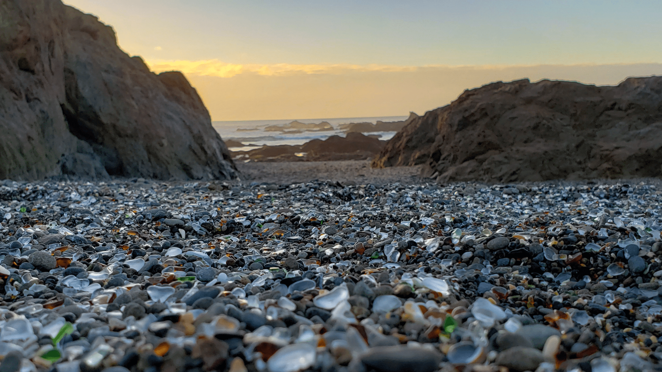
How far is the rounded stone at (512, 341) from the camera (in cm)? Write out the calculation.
Endpoints: (495, 343), (529, 340)
True span ≈ 2.2 cm
Apparent span = √((529 - 495)² + (343 - 340)²) = 34 px
Focal length ≈ 570 px
Distance from the camera = focal length · true span / apparent span = 570 · 2.2 / 34 = 36.9 cm
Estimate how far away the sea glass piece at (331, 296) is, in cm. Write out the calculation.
Endpoints: (315, 305), (348, 289)
True span ≈ 2.8 cm
Apparent span = √((348 - 315)² + (305 - 289)²) = 37 px
Distance from the camera = focal length · true span / apparent span = 570 · 2.8 / 37 = 43.1 cm
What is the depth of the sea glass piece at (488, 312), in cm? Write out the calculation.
Endpoints: (478, 298), (501, 320)
True span ≈ 2.4 cm
Apparent span = √((501 - 478)² + (320 - 298)²) = 32 px
Distance from the camera = focal length · true span / apparent span = 570 · 2.4 / 32 = 42.8 cm
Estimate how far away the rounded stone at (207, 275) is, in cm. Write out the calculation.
Endpoints: (196, 274), (215, 274)
True span ≈ 1.8 cm
Apparent span = 215 - 196 = 19 px
Distance from the camera = focal length · true span / apparent span = 570 · 1.8 / 19 = 54.0 cm
